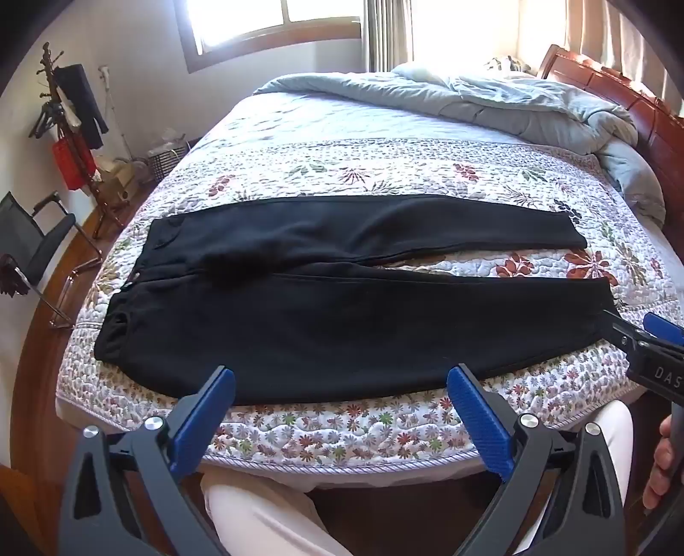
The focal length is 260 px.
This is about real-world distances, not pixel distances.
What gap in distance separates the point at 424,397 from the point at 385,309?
0.11m

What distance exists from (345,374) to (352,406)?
0.04 meters

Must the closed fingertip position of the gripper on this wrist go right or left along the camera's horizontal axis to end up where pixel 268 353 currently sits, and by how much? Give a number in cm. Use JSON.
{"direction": "left", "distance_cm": 8.2}

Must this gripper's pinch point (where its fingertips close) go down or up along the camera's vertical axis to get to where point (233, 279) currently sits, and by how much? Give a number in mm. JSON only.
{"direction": "up", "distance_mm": 50}

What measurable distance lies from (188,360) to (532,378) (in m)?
0.42

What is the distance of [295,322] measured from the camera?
30.2cm

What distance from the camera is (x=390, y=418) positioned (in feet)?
0.77

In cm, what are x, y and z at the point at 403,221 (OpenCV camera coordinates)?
(9.6, -10.8, 39.2)

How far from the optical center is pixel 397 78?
948 mm

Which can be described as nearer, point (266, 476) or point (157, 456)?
point (157, 456)

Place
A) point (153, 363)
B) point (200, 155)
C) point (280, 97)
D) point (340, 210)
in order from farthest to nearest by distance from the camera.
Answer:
point (280, 97), point (200, 155), point (340, 210), point (153, 363)

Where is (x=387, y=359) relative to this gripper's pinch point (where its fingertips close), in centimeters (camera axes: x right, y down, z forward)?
(4.9, 3.8, 14.1)

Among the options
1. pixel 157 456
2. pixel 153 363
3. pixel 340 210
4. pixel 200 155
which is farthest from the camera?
pixel 200 155

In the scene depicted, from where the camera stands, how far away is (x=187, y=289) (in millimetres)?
322

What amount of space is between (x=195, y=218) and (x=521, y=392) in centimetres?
58.5

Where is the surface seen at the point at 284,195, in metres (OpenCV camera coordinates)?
(-0.110, -0.185, 0.475)

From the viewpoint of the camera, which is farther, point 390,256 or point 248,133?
point 248,133

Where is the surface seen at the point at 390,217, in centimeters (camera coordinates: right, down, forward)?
(7.6, -11.5, 39.4)

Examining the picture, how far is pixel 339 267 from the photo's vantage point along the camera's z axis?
1.099ft

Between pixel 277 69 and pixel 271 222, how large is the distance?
5.949 ft

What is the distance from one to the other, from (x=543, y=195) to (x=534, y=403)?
1.579 ft

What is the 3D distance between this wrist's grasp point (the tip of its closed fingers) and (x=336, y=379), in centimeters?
14.2

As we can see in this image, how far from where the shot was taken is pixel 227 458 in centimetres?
21.2

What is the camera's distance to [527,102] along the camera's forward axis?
55.7cm

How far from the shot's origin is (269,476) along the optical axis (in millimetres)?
218

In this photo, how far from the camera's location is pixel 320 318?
11.93 inches

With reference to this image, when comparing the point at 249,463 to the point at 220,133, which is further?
the point at 220,133
